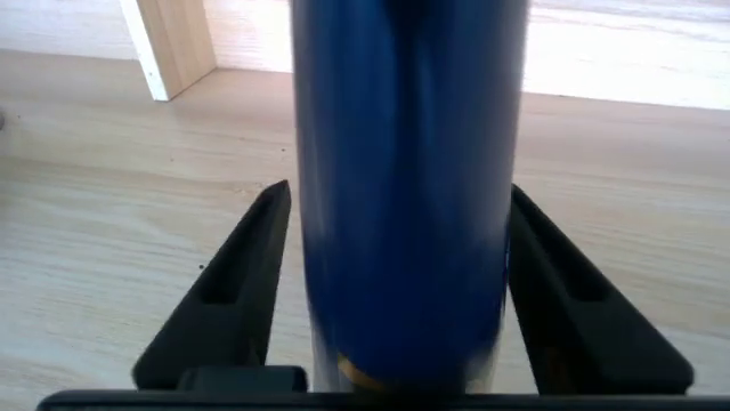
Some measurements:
Which is farther away in this picture, pixel (224, 145) or pixel (238, 88)?
pixel (238, 88)
Checking: how far is pixel (250, 232) from my camera right now? Use inches.
4.0 inches
So how far is pixel (224, 145) from pixel (29, 215)? Use inches.
5.5 inches
